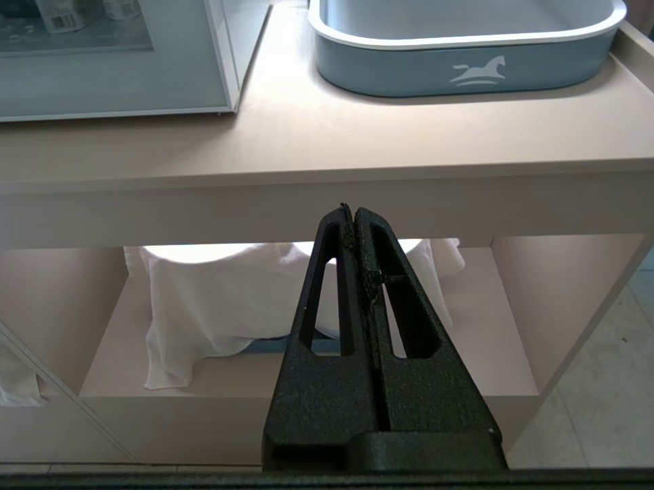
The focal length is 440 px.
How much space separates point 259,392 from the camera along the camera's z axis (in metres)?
0.780

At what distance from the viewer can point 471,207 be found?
445mm

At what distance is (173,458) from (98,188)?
0.827 metres

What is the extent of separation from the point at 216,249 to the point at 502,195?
1.413 ft

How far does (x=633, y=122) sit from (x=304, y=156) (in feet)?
1.061

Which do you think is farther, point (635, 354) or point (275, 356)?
point (635, 354)

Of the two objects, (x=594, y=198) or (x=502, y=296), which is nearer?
(x=594, y=198)

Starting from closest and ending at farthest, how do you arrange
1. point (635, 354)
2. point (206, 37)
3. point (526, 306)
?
point (206, 37), point (526, 306), point (635, 354)

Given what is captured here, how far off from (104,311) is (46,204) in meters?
0.512

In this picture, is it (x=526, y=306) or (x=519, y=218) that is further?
(x=526, y=306)

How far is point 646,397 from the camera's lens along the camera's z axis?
1.165m

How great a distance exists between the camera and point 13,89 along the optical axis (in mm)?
442

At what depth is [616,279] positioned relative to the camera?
54.8cm

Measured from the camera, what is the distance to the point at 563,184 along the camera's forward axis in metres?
0.426

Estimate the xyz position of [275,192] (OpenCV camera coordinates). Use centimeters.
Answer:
(-5.0, -5.1, 42.3)

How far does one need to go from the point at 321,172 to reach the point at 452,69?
0.187 meters

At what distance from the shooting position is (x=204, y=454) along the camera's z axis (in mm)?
992

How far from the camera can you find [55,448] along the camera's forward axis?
98.9 centimetres

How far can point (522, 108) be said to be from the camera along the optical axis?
1.509ft

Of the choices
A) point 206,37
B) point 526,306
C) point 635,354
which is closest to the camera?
point 206,37

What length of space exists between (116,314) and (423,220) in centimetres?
71.8

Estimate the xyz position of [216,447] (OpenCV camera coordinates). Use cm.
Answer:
(-24.3, 44.6, 96.2)

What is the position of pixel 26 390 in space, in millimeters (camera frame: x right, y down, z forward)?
(-548, 267, 785)
